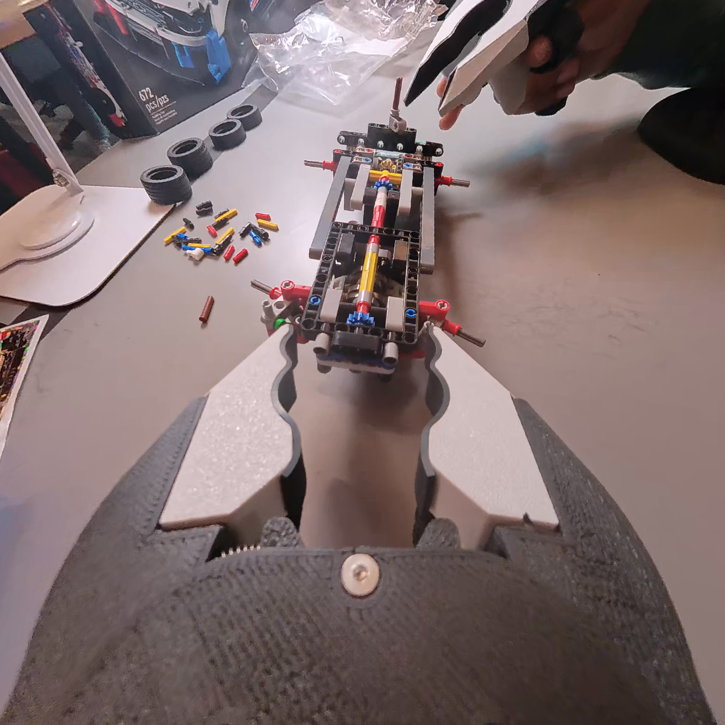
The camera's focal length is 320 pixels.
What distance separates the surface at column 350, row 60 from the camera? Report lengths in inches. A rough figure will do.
about 17 inches
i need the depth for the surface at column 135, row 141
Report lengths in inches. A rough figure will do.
about 17 inches
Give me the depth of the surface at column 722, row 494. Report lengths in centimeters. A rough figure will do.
about 15 centimeters
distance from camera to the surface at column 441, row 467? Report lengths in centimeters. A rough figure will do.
about 7 centimeters
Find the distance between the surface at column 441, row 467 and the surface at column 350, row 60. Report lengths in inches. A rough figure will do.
about 22 inches
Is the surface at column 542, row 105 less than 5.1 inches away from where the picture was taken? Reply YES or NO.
NO
